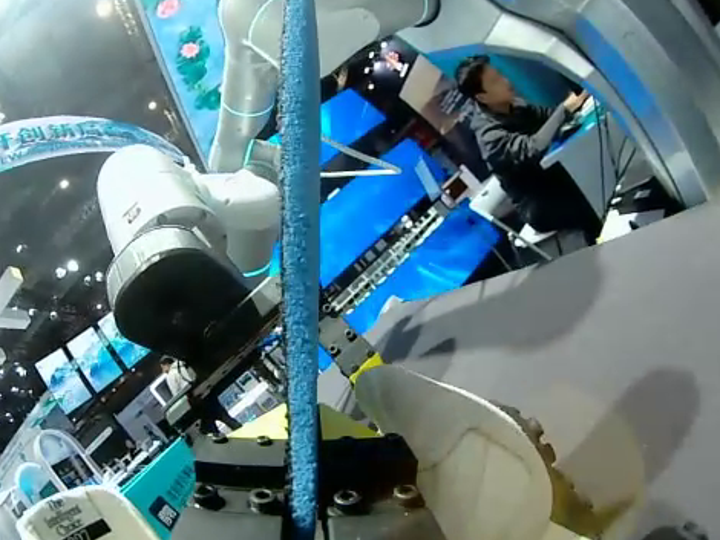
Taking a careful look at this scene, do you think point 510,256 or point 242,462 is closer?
point 242,462

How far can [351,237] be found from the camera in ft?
8.11

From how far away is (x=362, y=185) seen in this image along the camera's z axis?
2551 mm

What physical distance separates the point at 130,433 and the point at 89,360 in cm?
181.7

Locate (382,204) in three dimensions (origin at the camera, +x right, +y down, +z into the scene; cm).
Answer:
(18.1, -52.2, 254.2)

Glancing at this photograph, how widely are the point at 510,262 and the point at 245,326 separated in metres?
2.50

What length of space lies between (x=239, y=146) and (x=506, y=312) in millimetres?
532

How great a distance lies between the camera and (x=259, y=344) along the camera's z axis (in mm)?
194

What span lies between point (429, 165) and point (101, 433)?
7.12m

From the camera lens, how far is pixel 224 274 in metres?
0.17

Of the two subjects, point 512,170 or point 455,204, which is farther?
point 455,204

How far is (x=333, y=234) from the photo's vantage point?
8.070ft

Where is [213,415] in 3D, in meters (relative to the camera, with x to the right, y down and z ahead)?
(-0.094, 0.095, 0.181)

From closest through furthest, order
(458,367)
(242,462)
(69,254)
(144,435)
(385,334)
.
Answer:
(242,462) < (458,367) < (385,334) < (69,254) < (144,435)

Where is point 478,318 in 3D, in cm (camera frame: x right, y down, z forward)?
(15.5, 6.1, 39.9)

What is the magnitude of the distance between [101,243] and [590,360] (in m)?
6.62

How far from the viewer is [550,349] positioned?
22.7 cm

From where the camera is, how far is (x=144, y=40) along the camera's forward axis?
9.280 feet

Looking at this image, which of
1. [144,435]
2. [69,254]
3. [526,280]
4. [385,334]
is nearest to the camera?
[526,280]

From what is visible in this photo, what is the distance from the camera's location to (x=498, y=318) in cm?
35.0

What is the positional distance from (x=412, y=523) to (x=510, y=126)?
1.45m

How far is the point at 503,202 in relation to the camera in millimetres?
1613

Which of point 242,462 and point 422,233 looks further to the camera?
point 422,233
